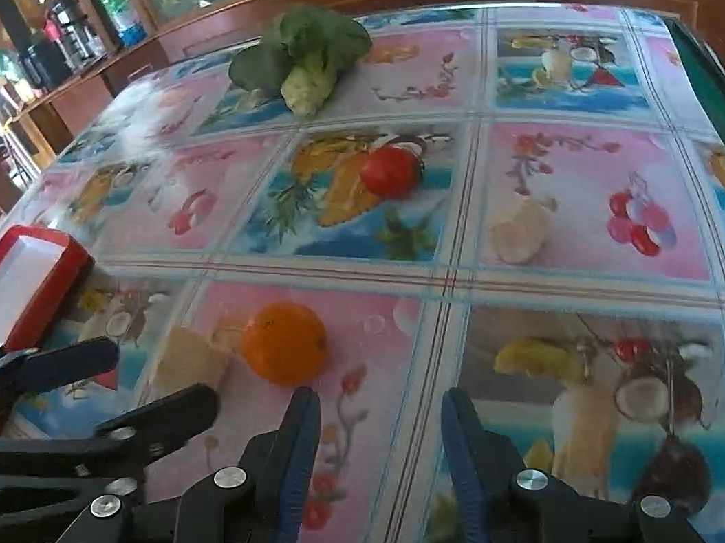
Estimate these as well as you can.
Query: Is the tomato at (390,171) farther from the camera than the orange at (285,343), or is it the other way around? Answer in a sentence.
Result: Of the tomato at (390,171) and the orange at (285,343), the more distant from the viewpoint is the tomato.
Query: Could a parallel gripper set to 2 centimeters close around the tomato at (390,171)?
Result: no
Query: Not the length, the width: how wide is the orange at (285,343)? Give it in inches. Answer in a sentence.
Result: A gripper closing on the orange at (285,343) needs an opening of about 1.5 inches.
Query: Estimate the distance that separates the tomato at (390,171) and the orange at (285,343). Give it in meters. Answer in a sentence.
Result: The distance separating the tomato at (390,171) and the orange at (285,343) is roughly 0.111 meters.
